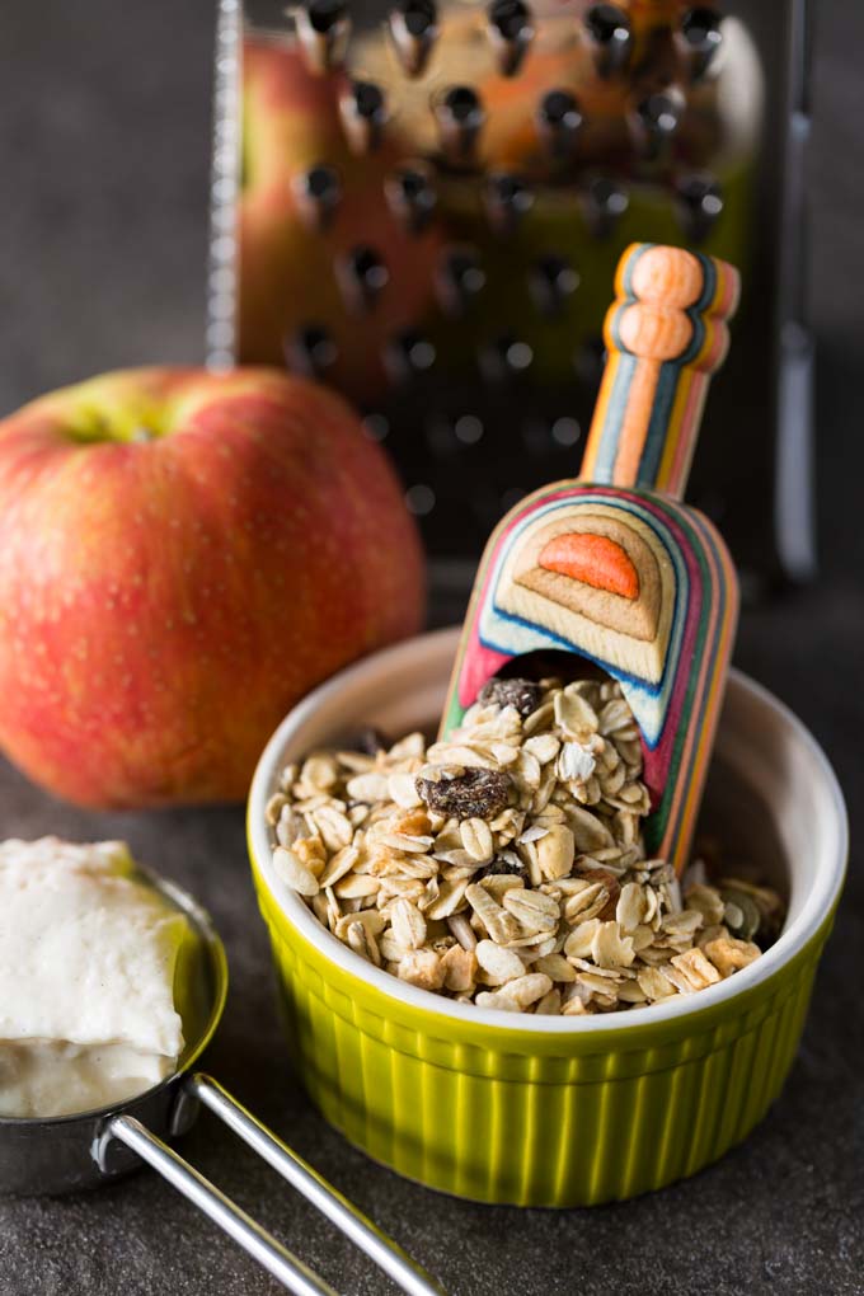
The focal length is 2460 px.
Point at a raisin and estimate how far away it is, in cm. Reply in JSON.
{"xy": [466, 793], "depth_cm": 42.6}
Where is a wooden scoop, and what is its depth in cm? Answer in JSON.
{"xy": [628, 539], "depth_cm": 43.2}
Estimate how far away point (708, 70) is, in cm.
50.6
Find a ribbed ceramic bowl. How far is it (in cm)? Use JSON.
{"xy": [554, 1066], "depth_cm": 41.0}
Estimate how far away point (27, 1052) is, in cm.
42.6
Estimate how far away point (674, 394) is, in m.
0.452
